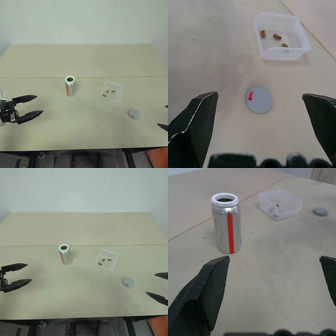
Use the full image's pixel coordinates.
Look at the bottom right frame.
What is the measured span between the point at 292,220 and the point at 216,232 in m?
0.242

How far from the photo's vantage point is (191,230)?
351 mm

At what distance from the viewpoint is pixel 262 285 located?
0.241 meters

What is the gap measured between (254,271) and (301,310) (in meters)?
0.105

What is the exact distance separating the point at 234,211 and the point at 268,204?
17.8 cm

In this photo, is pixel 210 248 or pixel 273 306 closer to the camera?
pixel 273 306

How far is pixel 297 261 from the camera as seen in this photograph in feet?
0.933

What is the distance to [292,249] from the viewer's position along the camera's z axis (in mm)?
312

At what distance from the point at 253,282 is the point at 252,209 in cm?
27.2

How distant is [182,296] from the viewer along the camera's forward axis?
6.2 centimetres

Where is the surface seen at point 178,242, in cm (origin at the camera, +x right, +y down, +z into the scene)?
(-16.2, -2.1, 31.5)

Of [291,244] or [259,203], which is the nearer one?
[291,244]

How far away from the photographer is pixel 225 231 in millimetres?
258

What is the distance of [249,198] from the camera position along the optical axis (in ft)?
1.638

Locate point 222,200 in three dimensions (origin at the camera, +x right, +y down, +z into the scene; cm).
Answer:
(-5.4, -9.4, 25.8)

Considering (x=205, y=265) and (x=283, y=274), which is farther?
(x=283, y=274)

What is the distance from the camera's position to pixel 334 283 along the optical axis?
8.0cm
